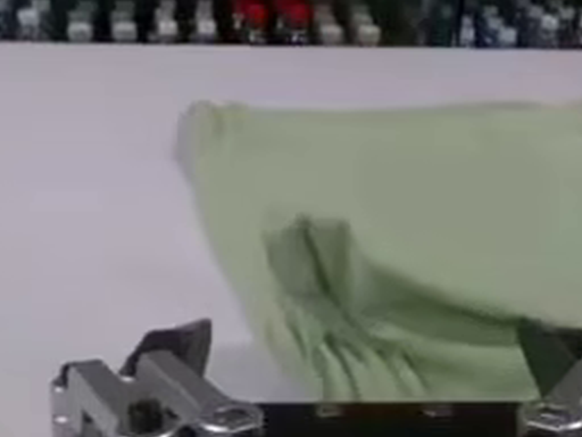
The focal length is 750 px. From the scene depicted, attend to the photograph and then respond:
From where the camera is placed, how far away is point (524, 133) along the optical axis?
486mm

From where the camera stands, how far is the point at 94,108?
49.3 centimetres

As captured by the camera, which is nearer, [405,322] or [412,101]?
[405,322]

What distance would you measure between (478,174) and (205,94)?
0.196m

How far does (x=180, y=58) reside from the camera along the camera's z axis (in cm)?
56.6

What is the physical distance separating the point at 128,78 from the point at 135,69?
14mm

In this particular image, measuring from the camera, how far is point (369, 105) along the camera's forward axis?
0.515 m

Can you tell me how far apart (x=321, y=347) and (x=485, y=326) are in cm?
7.3

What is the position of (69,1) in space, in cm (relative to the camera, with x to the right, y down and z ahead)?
(-41.0, -40.3, 137.9)

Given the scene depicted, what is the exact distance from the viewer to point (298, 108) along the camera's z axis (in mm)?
509

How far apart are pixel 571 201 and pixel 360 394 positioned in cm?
20.0

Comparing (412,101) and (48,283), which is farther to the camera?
(412,101)

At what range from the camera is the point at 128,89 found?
1.700 ft

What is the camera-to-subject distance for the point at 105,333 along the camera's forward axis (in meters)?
0.328

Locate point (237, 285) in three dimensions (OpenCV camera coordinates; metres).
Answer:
(-0.024, 0.030, 0.355)

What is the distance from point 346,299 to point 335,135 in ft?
0.525

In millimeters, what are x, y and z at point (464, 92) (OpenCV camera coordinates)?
(129, -94, 545)

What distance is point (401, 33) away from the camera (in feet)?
4.293

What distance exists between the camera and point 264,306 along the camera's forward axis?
13.46 inches

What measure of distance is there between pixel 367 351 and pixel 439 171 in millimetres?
160
